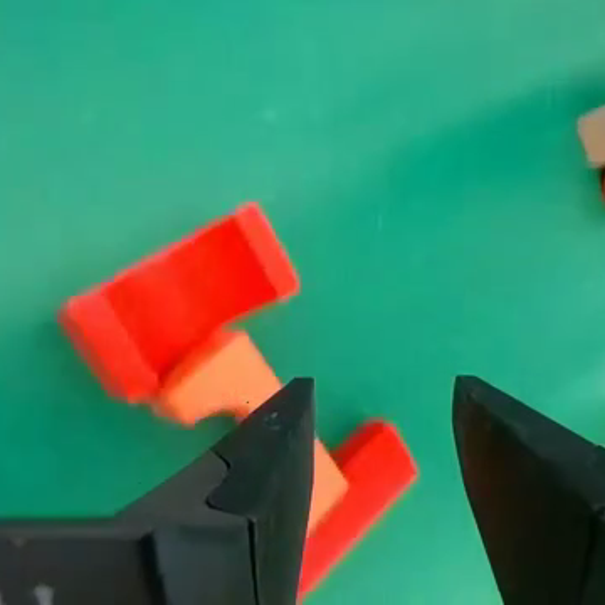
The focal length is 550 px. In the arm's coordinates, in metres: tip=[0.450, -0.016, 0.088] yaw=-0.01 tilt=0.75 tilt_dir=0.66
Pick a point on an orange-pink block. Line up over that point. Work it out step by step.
Orange-pink block: pixel (212, 377)
Going straight down, the gripper lands at: (249, 390)
Offset right in the picture ≈ -0.012 m
Offset up in the picture ≈ 0.004 m
Picture right, in the arm's axes = (cos(yaw), sin(yaw)) = (cos(-0.01), sin(-0.01)) = (1.000, -0.010)
Picture up, in the arm's axes = (-sin(yaw), cos(yaw)) = (0.010, 1.000)
Move = offset right × picture right + offset up × picture up = -0.012 × (1.000, -0.010) + 0.004 × (0.010, 1.000) = (-0.012, 0.004) m
Goal = tip + move = (0.450, -0.016) + (-0.012, 0.004) = (0.438, -0.012) m
Length of the move = √((-0.012)² + 0.004²) = 0.013 m
Lined up before the move (within 0.02 m)? 0.013 < 0.02, so yes
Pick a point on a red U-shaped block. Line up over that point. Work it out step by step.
Red U-shaped block: pixel (177, 289)
Going straight down, the gripper lands at: (249, 390)
Offset right in the picture ≈ -0.019 m
Offset up in the picture ≈ 0.029 m
Picture right, in the arm's axes = (cos(yaw), sin(yaw)) = (cos(-0.01), sin(-0.01)) = (1.000, -0.010)
Picture up, in the arm's axes = (-sin(yaw), cos(yaw)) = (0.010, 1.000)
Move = offset right × picture right + offset up × picture up = -0.019 × (1.000, -0.010) + 0.029 × (0.010, 1.000) = (-0.019, 0.029) m
Goal = tip + move = (0.450, -0.016) + (-0.019, 0.029) = (0.431, 0.013) m
Length of the move = √((-0.019)² + 0.029²) = 0.035 m
Lined up before the move (within 0.02 m)? 0.035 ≥ 0.02, so no
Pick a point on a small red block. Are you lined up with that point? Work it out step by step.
Small red block: pixel (372, 479)
Going straight down, the gripper lands at: (249, 390)
Offset right in the picture ≈ 0.054 m
Offset up in the picture ≈ -0.034 m
Picture right, in the arm's axes = (cos(yaw), sin(yaw)) = (cos(-0.01), sin(-0.01)) = (1.000, -0.010)
Picture up, in the arm's axes = (-sin(yaw), cos(yaw)) = (0.010, 1.000)
Move = offset right × picture right + offset up × picture up = 0.054 × (1.000, -0.010) + (-0.034) × (0.010, 1.000) = (0.054, -0.035) m
Goal = tip + move = (0.450, -0.016) + (0.054, -0.035) = (0.504, -0.051) m
Length of the move = √(0.054² + (-0.035)²) = 0.064 m
Lined up (within 0.02 m)? 0.064 ≥ 0.02, so no
